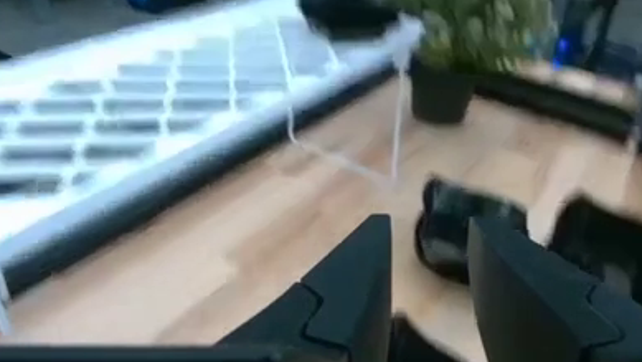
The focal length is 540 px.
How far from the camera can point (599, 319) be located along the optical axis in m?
0.061

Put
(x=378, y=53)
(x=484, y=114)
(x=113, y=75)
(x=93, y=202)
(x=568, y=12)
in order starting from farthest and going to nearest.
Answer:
(x=568, y=12)
(x=484, y=114)
(x=378, y=53)
(x=113, y=75)
(x=93, y=202)

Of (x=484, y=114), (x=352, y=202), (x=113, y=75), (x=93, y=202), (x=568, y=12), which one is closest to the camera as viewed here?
(x=93, y=202)

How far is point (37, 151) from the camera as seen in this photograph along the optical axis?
0.260 m

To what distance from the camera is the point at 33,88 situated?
30.9 cm

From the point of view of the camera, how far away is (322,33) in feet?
1.298

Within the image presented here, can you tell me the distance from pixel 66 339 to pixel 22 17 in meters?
3.069

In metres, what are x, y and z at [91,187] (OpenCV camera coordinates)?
(-0.092, 0.002, 0.229)

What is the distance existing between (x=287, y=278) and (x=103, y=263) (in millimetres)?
132

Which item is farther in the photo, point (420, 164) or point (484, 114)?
point (484, 114)

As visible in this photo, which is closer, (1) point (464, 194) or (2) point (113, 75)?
(2) point (113, 75)

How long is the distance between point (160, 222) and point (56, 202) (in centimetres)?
22.4

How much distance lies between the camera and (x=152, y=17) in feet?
9.985

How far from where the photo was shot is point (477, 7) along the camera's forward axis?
18.56 inches

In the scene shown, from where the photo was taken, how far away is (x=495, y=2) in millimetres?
470

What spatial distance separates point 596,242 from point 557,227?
39 mm

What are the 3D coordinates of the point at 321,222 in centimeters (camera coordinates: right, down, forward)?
(0.1, 3.3, 44.6)

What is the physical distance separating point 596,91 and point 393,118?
30.0 centimetres

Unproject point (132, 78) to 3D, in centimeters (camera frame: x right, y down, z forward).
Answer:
(-11.0, -6.1, 32.7)

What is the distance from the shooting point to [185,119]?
286 millimetres

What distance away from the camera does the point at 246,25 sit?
1.348 ft
